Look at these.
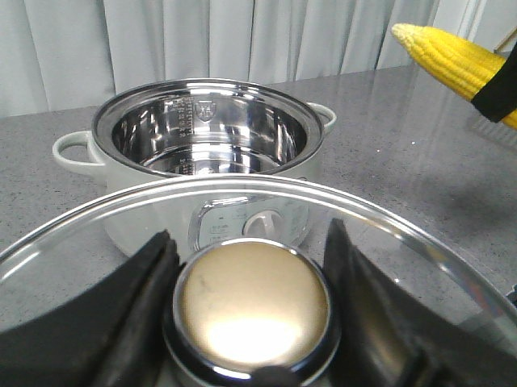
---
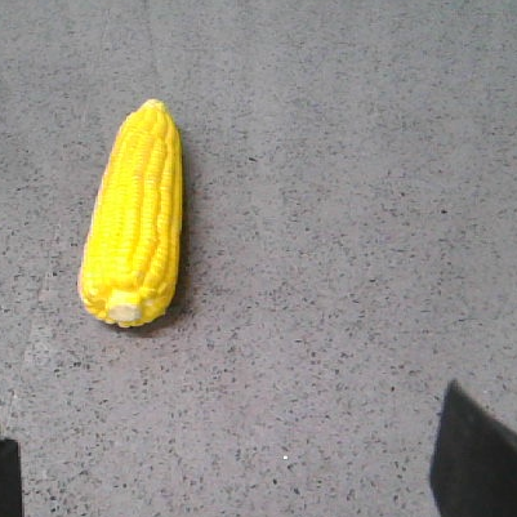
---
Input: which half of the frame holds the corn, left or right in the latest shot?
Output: left
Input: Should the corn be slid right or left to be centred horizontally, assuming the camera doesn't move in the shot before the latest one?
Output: left
